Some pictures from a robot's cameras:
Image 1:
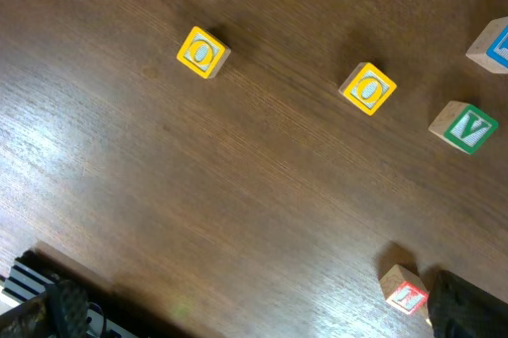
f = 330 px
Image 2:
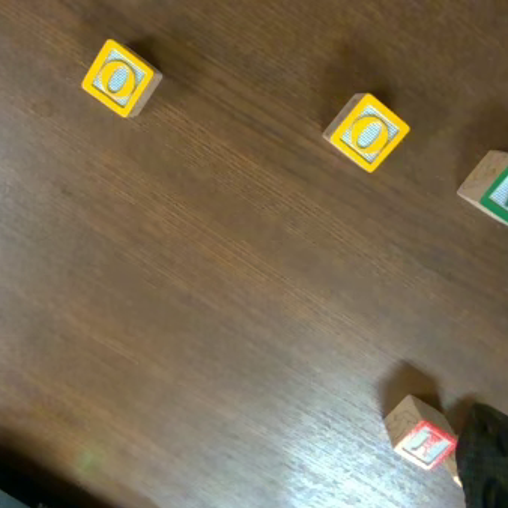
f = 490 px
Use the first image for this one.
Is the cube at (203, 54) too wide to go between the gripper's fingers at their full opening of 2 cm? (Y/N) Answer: Y
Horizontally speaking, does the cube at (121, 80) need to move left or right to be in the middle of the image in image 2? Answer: right
